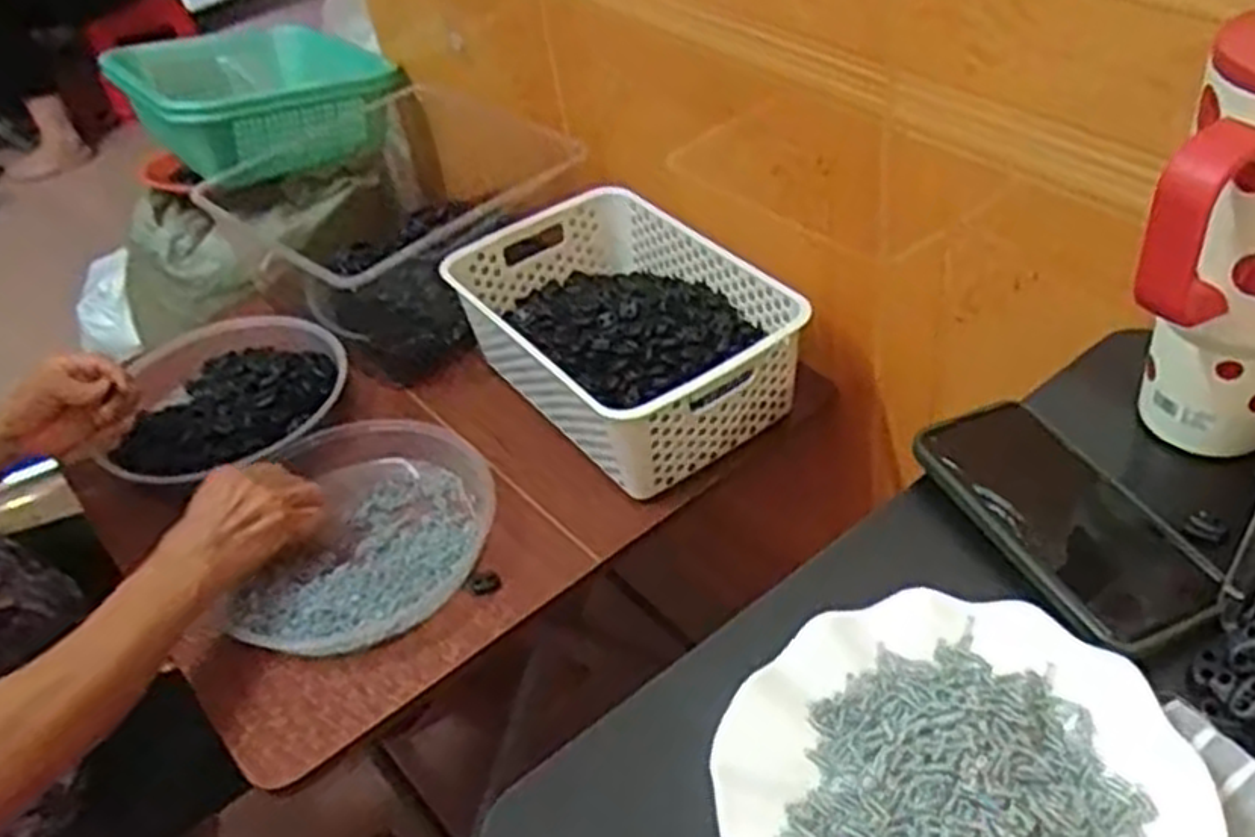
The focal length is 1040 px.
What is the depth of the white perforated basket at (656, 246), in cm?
93.7
